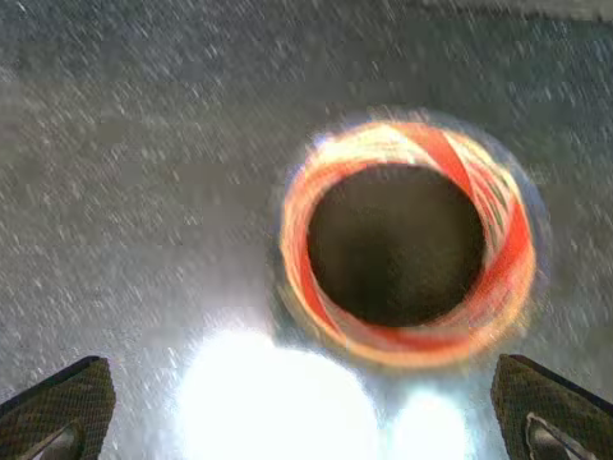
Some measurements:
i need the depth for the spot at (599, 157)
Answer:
About 176 mm.
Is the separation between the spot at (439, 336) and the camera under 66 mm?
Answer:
No.
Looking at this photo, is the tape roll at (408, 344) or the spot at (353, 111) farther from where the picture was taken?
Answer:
The spot at (353, 111).
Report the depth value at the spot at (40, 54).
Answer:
About 224 mm.
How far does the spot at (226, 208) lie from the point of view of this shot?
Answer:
About 201 mm.
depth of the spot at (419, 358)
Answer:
About 137 mm.
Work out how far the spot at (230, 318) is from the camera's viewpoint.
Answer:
About 196 mm.
